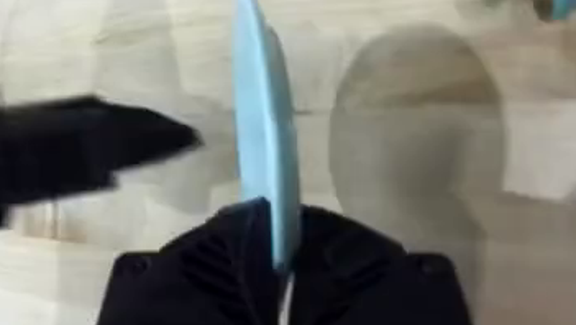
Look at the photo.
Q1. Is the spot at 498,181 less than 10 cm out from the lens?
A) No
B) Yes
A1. A)

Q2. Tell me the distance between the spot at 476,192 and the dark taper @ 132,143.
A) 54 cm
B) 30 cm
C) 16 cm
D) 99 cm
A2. C)

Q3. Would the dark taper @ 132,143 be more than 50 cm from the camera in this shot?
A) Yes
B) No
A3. B)

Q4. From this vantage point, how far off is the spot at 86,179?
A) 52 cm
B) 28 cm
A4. B)

